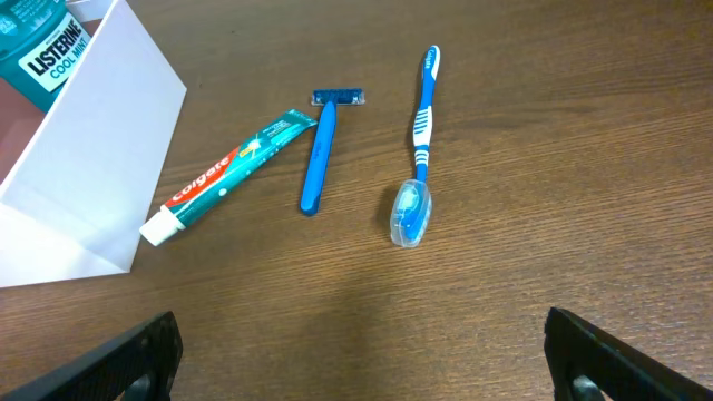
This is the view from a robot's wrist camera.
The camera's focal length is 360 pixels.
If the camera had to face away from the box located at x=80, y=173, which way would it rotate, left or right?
Right
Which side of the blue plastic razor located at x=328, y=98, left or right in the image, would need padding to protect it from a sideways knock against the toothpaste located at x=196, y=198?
Left
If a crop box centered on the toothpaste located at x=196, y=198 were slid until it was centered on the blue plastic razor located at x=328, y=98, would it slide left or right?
Right
